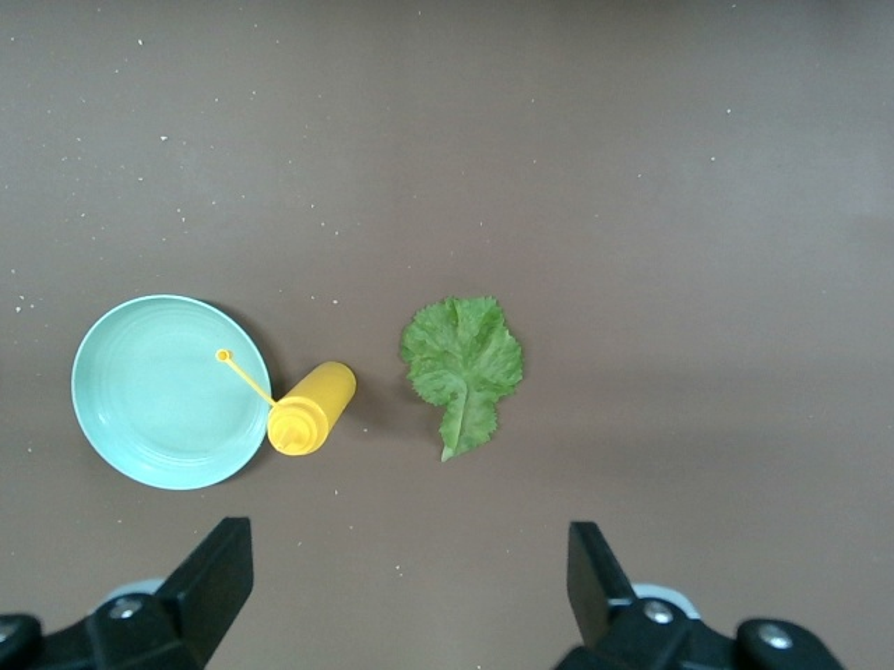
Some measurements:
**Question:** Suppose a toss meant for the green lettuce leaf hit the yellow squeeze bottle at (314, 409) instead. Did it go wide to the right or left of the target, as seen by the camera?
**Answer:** Left.

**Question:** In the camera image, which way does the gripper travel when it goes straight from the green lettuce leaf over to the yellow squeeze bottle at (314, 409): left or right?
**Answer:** Left.

